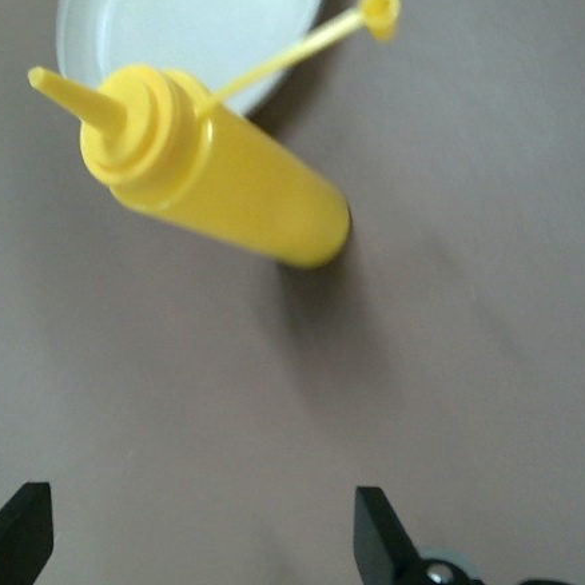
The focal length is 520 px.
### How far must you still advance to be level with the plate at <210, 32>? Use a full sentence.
To be level with the plate at <210, 32>, the gripper must still advance 0.182 m.

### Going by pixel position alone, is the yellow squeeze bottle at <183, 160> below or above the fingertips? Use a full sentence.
In the picture, the yellow squeeze bottle at <183, 160> is above the fingertips.

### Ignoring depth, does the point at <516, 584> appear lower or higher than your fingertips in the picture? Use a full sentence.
In the picture, the point at <516, 584> appears lower than the fingertips.

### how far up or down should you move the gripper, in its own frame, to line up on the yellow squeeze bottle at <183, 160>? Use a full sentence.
The gripper's vertical error to the yellow squeeze bottle at <183, 160>, expressed in its own frame, is 0.105 m up.

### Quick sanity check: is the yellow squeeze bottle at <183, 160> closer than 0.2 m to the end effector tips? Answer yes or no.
yes

